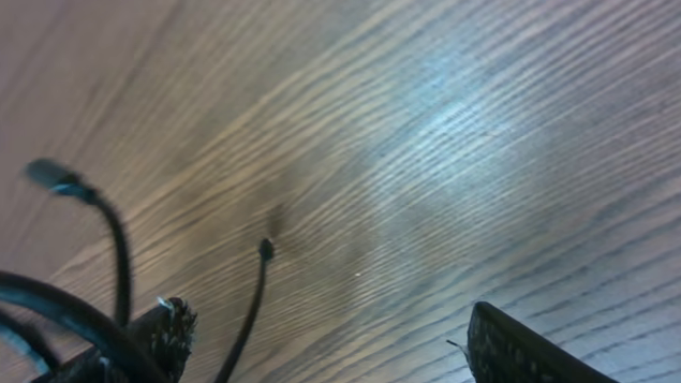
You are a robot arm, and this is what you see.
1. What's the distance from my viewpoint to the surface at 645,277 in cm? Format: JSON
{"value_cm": 17.3}
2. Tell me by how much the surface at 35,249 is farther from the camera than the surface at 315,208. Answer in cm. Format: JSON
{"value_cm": 14.2}
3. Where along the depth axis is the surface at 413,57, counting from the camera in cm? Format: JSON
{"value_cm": 20.8}
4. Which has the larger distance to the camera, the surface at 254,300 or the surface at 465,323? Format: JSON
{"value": "surface at 254,300"}
